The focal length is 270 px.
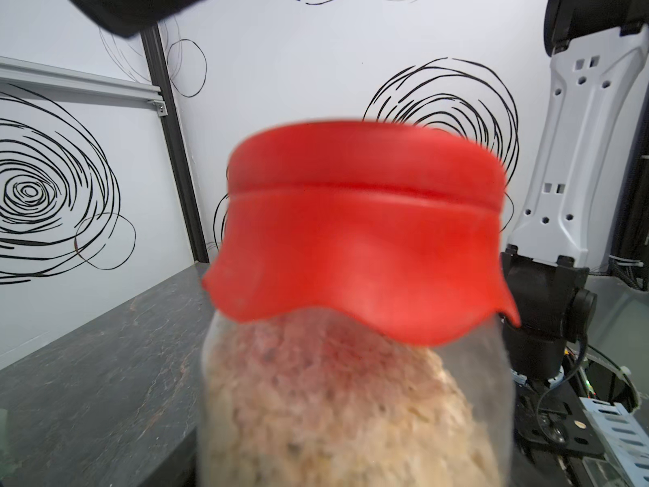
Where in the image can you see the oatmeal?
[333, 400]

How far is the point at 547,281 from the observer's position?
0.25 meters

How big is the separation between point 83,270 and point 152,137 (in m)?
0.33

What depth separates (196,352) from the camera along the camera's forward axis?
43.9 cm

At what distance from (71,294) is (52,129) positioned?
11.63 inches

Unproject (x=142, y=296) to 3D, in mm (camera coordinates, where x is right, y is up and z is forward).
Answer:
(-410, -112, 641)

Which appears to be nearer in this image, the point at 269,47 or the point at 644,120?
the point at 644,120

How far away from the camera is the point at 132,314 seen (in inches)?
22.54

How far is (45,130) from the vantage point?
1.736ft

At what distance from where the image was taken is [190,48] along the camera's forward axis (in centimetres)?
67.5

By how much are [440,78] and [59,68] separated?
0.70 meters

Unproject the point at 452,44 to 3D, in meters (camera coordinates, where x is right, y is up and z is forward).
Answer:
(0.243, 0.354, 0.505)

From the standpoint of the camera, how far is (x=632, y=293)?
1.477ft

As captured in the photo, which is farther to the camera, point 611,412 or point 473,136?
point 473,136

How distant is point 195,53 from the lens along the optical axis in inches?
26.60

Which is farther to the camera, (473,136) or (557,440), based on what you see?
(473,136)

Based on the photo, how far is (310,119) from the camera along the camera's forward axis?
0.64m

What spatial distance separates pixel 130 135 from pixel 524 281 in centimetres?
81.6
